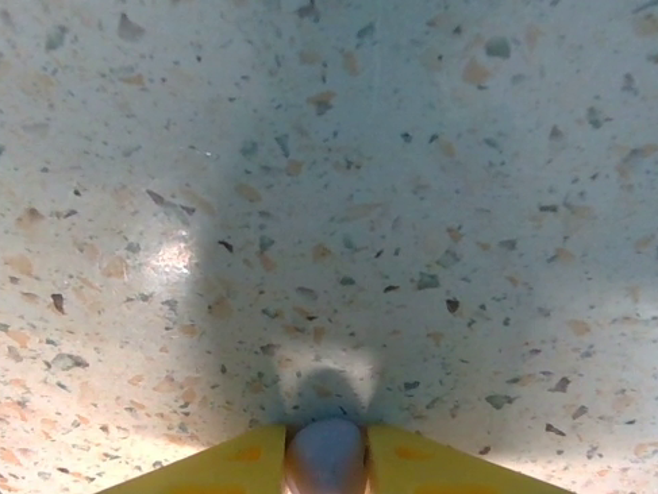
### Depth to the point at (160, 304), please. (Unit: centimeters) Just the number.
8

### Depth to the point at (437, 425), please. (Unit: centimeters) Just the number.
9

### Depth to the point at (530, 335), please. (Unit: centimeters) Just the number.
8

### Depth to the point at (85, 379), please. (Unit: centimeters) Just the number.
9

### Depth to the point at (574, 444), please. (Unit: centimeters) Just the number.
9

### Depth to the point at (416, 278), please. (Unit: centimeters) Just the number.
8

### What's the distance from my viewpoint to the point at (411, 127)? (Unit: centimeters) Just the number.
7

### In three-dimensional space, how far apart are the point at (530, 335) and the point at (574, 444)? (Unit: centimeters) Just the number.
3

